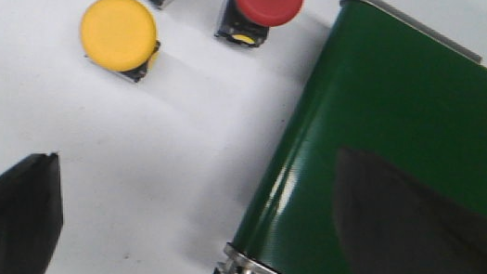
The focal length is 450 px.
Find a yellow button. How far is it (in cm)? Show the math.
Location: (117, 31)
Edges: (80, 33), (156, 33)
Size in the image = 156 − 80 = 76 px
Actual size ≈ 3.8 cm
Distance = focal length × actual size ÷ size in the image = 450 × 3.8 ÷ 76 = 22.5 cm
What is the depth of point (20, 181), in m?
0.09
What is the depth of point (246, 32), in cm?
27.6
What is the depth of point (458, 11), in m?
0.34
